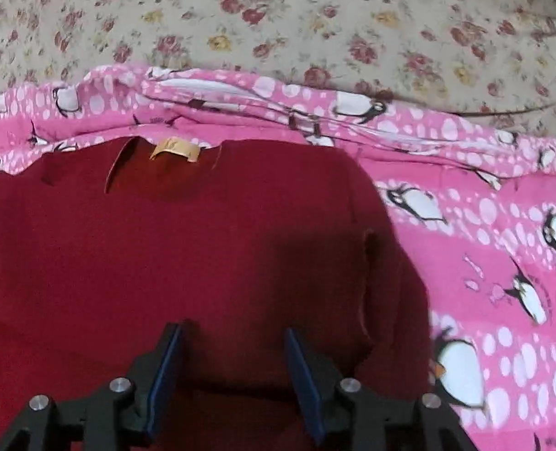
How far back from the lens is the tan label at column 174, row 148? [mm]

Around 225 millimetres

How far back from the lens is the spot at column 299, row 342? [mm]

Around 100 millimetres

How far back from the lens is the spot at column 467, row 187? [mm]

Around 225 millimetres

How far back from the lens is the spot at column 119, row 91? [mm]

Around 239 millimetres

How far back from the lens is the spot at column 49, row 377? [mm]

Around 88 millimetres

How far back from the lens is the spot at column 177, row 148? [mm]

Around 225 millimetres

